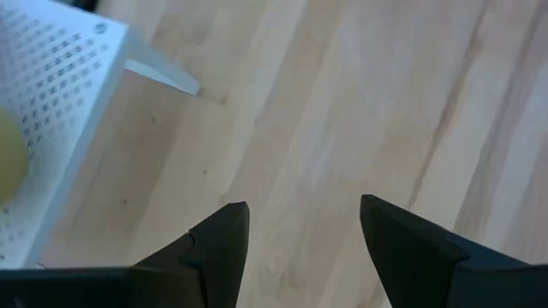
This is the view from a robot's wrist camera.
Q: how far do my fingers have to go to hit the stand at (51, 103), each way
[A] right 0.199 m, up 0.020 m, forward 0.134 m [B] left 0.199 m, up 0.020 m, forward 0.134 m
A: [B] left 0.199 m, up 0.020 m, forward 0.134 m
